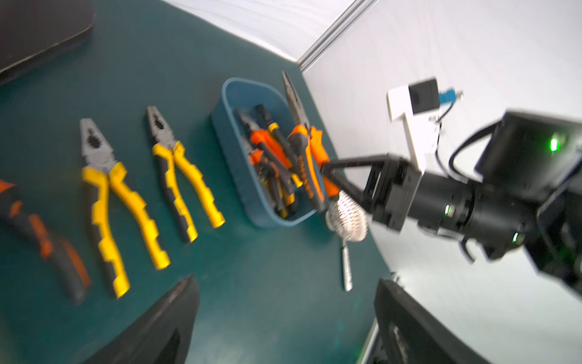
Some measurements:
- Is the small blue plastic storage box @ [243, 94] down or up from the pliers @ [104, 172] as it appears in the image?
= up
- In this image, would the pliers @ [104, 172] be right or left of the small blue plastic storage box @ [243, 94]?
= left
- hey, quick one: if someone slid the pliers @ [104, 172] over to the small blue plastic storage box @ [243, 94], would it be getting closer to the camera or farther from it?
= farther
